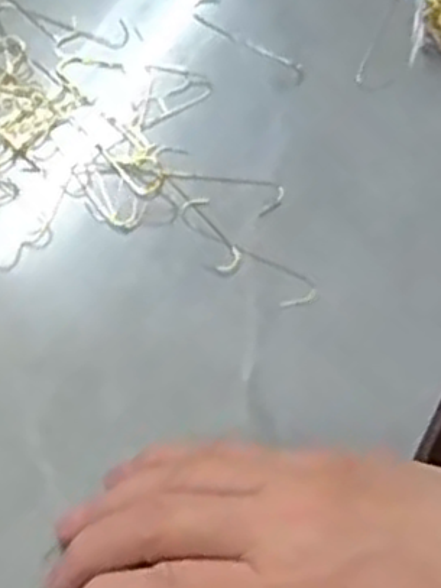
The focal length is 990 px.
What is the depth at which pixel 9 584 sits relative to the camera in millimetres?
340

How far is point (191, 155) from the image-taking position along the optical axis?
41.3 cm

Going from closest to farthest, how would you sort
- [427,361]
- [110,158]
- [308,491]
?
[308,491] < [427,361] < [110,158]

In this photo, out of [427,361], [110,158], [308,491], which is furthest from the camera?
[110,158]

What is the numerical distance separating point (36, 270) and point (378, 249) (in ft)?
0.444

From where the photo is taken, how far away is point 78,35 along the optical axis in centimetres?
44.4

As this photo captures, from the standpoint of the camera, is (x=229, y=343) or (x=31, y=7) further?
(x=31, y=7)

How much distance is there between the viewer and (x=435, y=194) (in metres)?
0.410

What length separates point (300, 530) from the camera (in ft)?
0.997

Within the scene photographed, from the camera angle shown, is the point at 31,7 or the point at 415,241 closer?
the point at 415,241

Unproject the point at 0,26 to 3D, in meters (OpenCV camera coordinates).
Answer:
(-0.101, -0.122, 0.444)

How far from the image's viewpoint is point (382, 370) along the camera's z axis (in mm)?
374

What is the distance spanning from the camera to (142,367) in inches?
14.68

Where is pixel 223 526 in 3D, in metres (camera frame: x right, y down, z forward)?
(0.001, 0.070, 0.306)

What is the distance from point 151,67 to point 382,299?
14.6cm

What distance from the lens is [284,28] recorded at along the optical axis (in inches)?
17.52

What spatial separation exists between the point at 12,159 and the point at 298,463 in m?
0.181

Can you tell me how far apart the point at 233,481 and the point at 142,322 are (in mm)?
85

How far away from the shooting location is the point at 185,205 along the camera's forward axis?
1.327ft

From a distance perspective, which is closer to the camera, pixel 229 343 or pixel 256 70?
pixel 229 343

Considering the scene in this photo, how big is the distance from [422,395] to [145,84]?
0.581ft

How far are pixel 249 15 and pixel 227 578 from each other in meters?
0.258

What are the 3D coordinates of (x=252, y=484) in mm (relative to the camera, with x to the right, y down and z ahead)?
(10, 60, 320)
